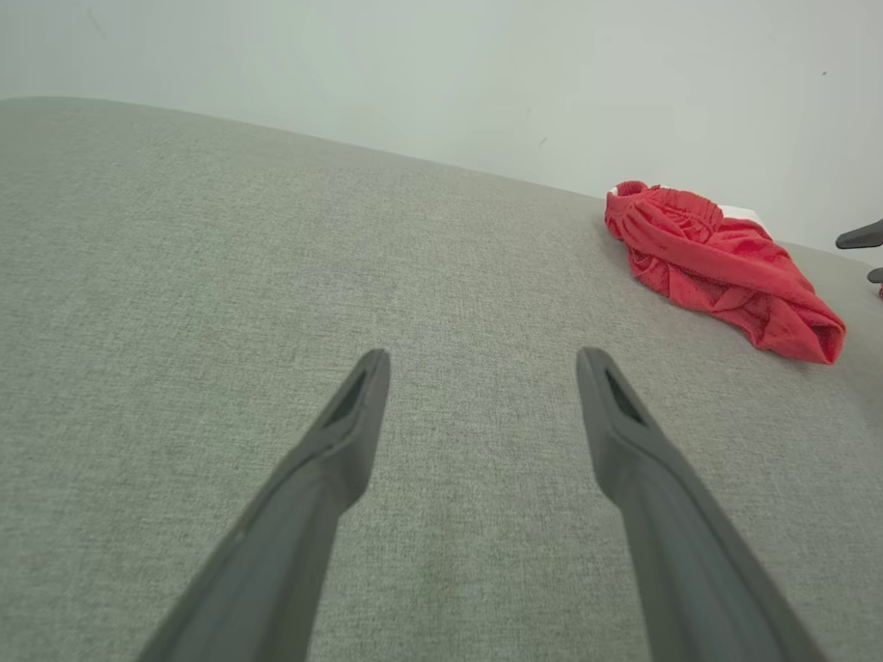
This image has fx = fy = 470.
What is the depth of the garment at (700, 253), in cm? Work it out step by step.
Real span ≈ 17.9 cm
Edges: (606, 203), (846, 332)
Span in the image = √((846 − 606)² + (332 − 203)²) = 272 px
Distance from the camera = focal length × real span ÷ span in the image = 470 × 17.9 ÷ 272 = 30.9 cm
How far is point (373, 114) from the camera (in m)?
0.619
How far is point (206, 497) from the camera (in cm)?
15.4
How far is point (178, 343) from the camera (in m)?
0.189
